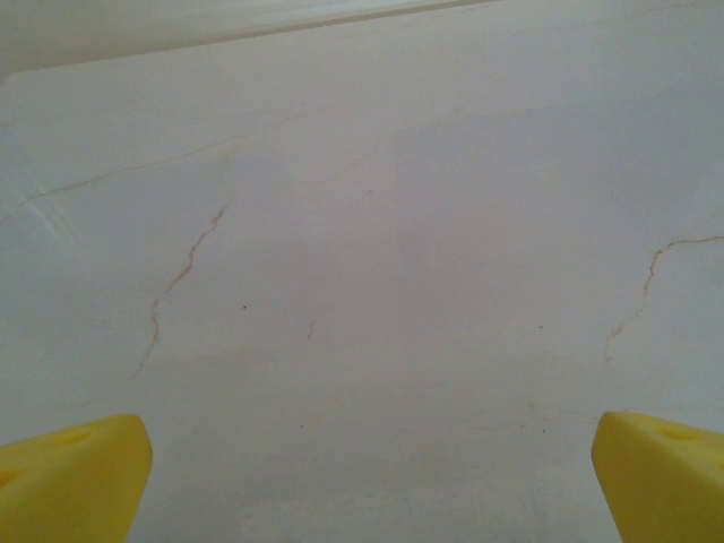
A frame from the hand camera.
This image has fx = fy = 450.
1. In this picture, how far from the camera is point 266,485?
Looks like 5.7 inches.
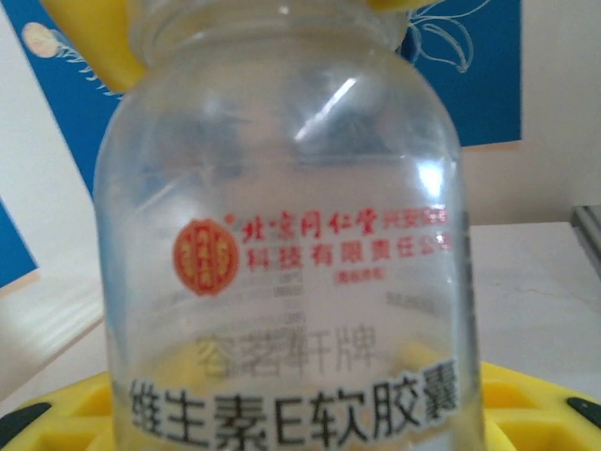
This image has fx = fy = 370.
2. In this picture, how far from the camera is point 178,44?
Looks like 2.5 inches.
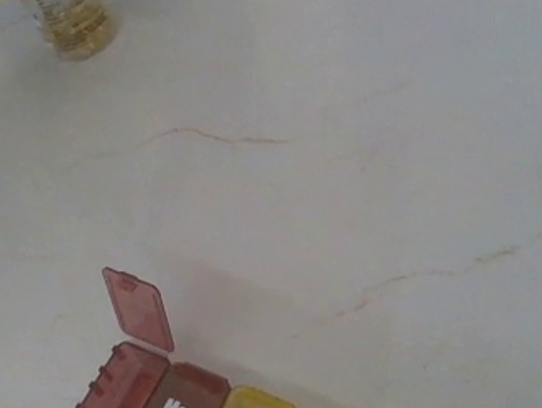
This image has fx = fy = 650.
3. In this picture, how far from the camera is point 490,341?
Looks like 10.2 inches.
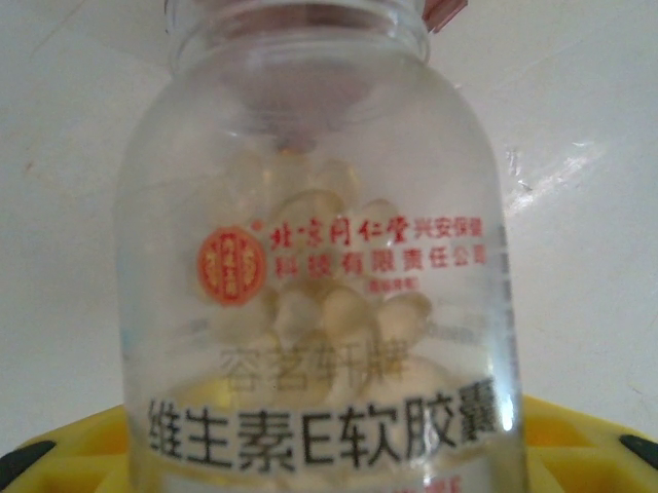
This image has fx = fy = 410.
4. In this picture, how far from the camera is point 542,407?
Looks like 2.8 inches.
